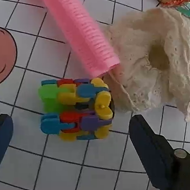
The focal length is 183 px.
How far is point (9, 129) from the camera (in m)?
0.102
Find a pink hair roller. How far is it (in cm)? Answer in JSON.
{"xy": [75, 20], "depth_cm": 12.2}
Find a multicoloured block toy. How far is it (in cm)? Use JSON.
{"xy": [76, 108], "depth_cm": 10.1}
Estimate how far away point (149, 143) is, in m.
0.079
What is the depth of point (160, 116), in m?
0.135
